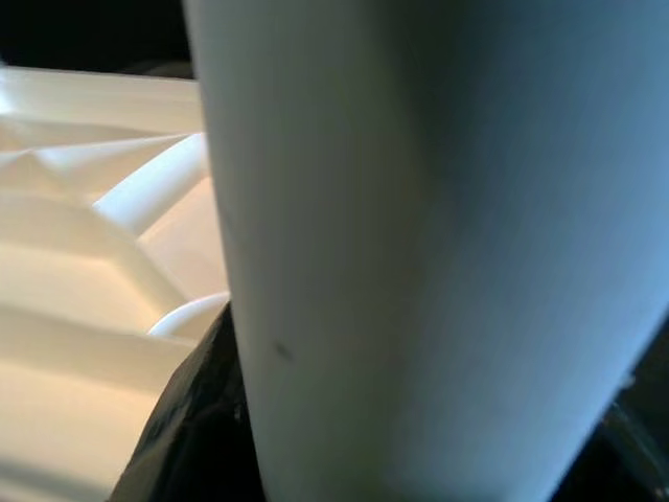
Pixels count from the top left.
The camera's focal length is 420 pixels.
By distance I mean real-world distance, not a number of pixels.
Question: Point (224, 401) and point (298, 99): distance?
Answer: Point (298, 99) lies at a distance from point (224, 401) of about 4.3 centimetres.

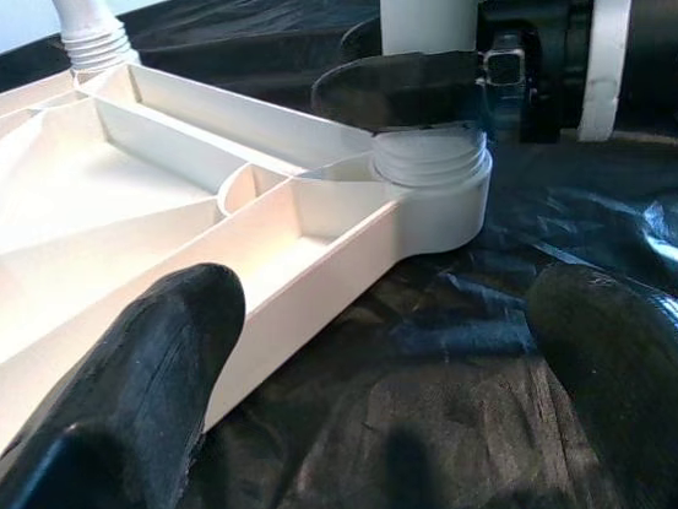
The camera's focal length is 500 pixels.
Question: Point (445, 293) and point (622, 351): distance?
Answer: Point (622, 351) lies at a distance from point (445, 293) of about 12.5 centimetres.

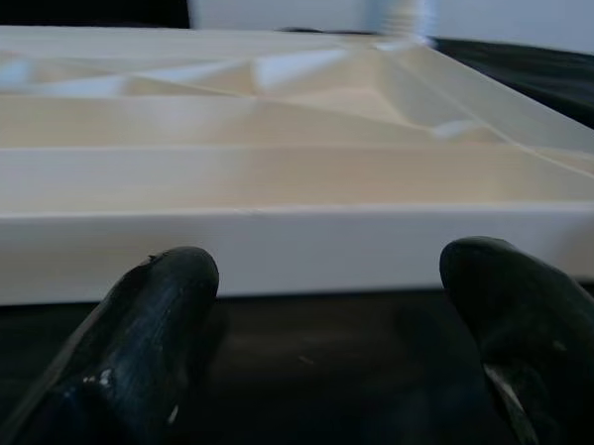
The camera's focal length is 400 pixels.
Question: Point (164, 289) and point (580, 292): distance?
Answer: Point (580, 292) lies at a distance from point (164, 289) of about 7.2 centimetres.

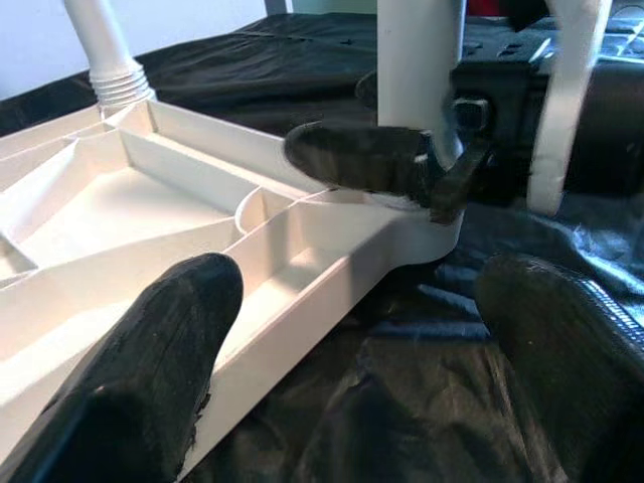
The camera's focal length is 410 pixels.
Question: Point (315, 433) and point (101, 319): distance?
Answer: Point (101, 319) lies at a distance from point (315, 433) of about 11.5 centimetres.

